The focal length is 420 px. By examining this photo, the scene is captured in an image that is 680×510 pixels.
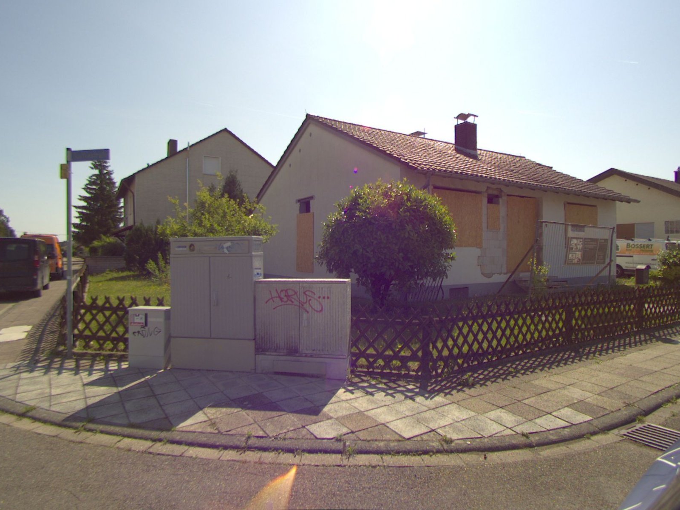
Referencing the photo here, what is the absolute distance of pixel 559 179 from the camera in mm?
15305

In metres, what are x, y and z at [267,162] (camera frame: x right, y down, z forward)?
(-5.69, -6.93, 32.67)

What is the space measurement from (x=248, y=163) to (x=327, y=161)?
19.4 metres

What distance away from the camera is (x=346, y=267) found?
30.5 feet

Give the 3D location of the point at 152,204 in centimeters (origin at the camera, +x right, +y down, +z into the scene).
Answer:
(-1278, -332, 2851)

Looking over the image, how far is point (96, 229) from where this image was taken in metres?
51.0

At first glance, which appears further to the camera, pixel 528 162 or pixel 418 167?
pixel 528 162

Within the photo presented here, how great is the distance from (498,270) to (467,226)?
191 cm

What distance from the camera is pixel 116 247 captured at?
2867 cm

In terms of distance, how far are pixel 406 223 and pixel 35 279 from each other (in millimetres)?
12418

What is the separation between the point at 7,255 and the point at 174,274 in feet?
37.4

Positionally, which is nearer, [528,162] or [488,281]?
[488,281]

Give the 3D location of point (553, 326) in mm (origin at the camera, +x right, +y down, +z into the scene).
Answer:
(3727, 1202, 7456)

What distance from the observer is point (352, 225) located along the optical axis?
26.6ft

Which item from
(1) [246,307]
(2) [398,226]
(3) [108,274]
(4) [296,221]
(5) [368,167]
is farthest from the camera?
(3) [108,274]

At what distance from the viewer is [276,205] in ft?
57.2

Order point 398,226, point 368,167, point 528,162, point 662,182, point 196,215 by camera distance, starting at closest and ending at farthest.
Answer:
point 398,226 < point 196,215 < point 368,167 < point 528,162 < point 662,182

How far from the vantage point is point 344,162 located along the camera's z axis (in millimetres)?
13216

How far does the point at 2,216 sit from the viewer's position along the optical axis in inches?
2096

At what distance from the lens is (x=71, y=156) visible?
18.9 ft

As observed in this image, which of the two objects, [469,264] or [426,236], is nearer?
[426,236]

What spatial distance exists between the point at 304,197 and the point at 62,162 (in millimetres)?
10167

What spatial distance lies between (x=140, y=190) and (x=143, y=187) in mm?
266
